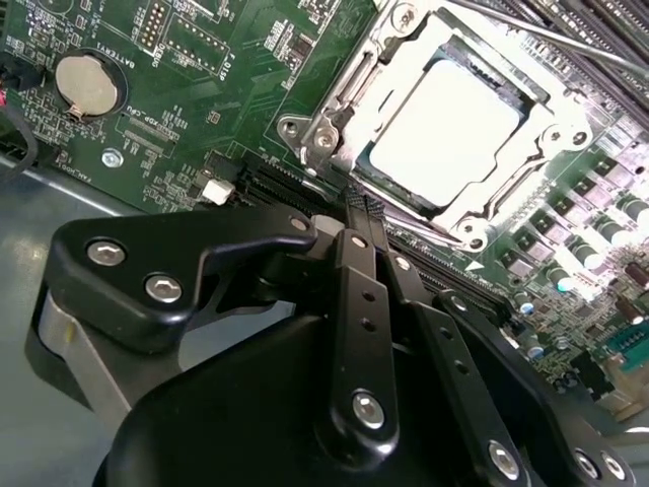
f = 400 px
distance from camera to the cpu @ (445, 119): 13.9 centimeters
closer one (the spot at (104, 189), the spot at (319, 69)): the spot at (319, 69)
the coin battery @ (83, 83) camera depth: 13.4 centimeters
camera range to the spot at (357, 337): 7.7 centimeters
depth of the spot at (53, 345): 7.6 centimeters
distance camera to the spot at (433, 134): 14.2 centimeters
